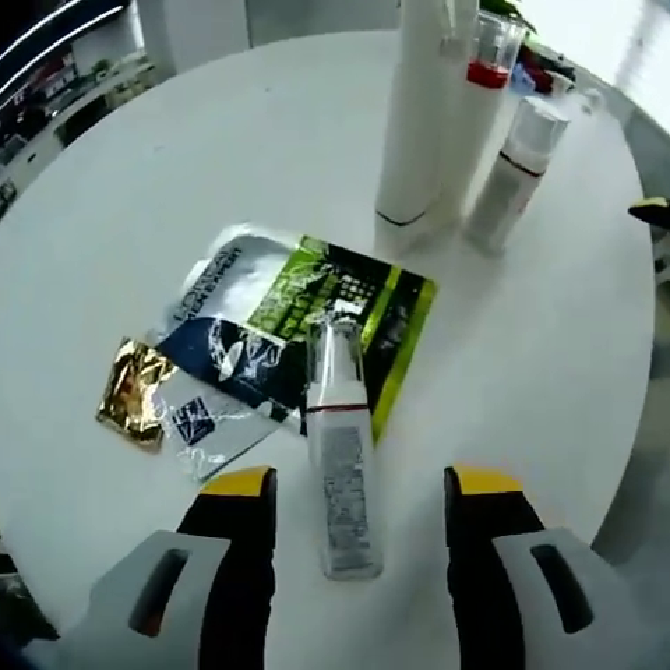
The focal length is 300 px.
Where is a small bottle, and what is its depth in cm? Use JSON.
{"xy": [339, 419], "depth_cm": 12.3}
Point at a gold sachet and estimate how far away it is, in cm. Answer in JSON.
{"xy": [141, 369], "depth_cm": 15.6}
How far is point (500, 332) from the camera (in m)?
0.176
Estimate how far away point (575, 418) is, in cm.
15.5
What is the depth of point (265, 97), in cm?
31.2
